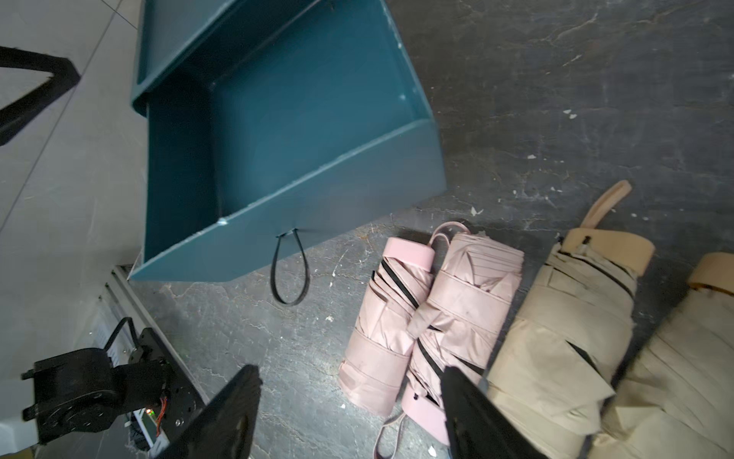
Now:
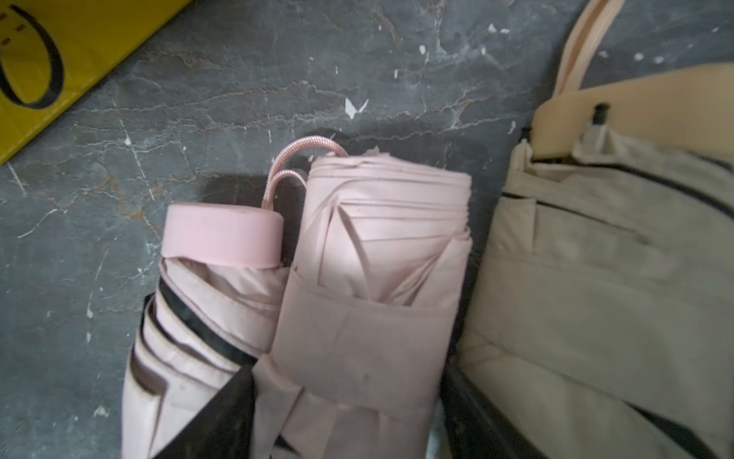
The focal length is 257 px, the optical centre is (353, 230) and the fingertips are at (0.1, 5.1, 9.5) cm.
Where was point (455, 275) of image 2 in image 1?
[509, 286]
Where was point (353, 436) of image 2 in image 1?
[459, 331]
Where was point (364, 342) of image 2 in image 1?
[469, 299]
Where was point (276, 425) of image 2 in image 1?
[428, 322]
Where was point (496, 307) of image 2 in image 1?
[530, 306]
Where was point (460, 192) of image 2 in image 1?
[518, 258]
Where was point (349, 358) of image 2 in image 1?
[462, 304]
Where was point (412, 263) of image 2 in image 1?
[491, 278]
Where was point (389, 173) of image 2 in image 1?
[489, 244]
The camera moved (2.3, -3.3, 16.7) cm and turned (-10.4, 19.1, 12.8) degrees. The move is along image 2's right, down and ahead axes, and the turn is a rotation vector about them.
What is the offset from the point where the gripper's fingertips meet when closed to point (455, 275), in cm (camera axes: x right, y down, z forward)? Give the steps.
Same point in image 1: (509, 286)
Lens distortion: small, but non-square pixels can throw off triangulation
Estimated depth ≈ 8.3 cm
Right of the camera = (x - centre x) * depth / focal length = (455 - 353) * 8.3 / 257 = 3.3 cm
Down from the camera = (y - centre y) * depth / focal length = (275 - 230) * 8.3 / 257 = 1.5 cm
Offset = (right, down, depth) - fingertips = (3.3, 1.5, 8.3) - (0.1, 5.1, 9.5) = (3.2, -3.6, -1.2) cm
Between the fingers? no
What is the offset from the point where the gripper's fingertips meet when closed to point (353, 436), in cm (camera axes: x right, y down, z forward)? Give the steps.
Same point in image 1: (459, 331)
Lens distortion: small
Corrected for the turn = (459, 331) rotated by (10.4, -19.1, -12.8) degrees = (378, 261)
Disparity in y = 261 - 436 = -175 px
Pixels from centre = 261 - 230 = 31 px
Depth = (focal length * move down - pixels from centre * move ahead) / disparity = (257 * (-3.3) - 31 * 16.7) / (-175) = (-848.1 - 517.7) / (-175) = -1365.8 / (-175) = 7.8 cm
Right of the camera ≈ 0.0 cm
Down from the camera ≈ 5.9 cm
Offset = (right, down, depth) - fingertips = (0.0, 5.9, 7.8) - (0.1, 5.1, 9.5) = (-0.1, 0.8, -1.7) cm
Between the fingers? yes
